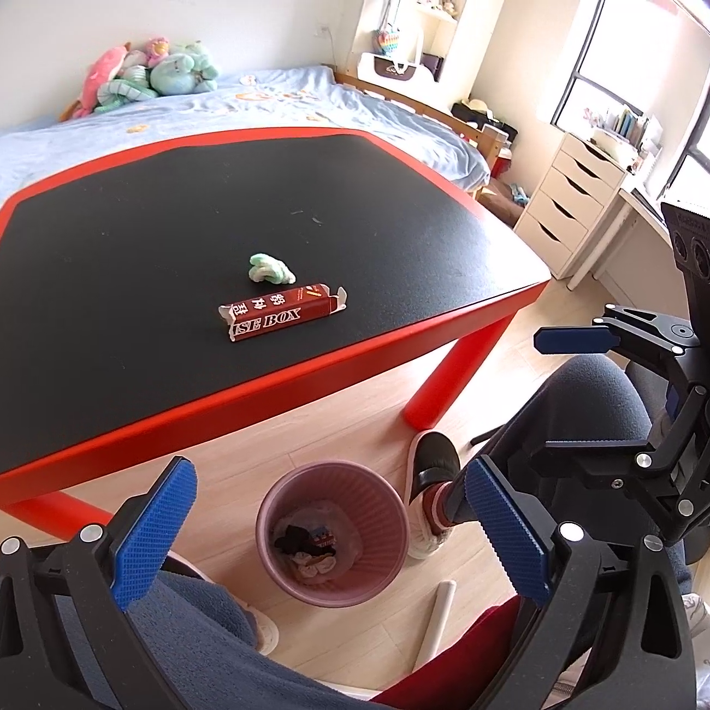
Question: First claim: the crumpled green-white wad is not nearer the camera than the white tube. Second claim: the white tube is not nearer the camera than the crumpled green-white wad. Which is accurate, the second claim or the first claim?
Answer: The second claim.

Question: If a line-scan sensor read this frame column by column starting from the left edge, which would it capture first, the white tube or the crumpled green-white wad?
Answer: The crumpled green-white wad.

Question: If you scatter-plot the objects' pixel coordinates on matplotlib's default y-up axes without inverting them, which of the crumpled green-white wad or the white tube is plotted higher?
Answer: The white tube.

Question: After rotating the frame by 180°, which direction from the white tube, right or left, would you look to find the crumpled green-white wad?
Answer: Right.

